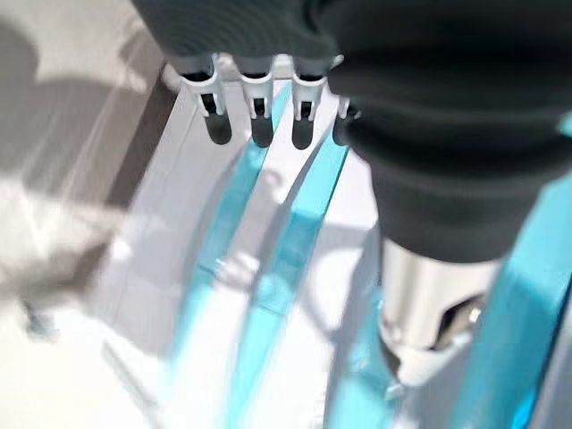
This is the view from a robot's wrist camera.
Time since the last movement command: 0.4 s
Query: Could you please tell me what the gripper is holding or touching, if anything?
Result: It doesn't appear to be holding anything, and I can't tell whether it is touching the striped surface.
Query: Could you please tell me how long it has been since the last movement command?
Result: It has been 0.4 s since the last movement command.
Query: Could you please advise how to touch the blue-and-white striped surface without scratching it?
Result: Gently, with light pressure.
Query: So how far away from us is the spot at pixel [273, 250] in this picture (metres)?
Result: 0.275
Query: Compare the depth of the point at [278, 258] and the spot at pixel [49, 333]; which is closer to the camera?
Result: point at [278, 258]
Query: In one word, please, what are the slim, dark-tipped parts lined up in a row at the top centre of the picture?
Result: Fingers
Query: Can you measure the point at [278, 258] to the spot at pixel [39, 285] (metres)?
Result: 0.501
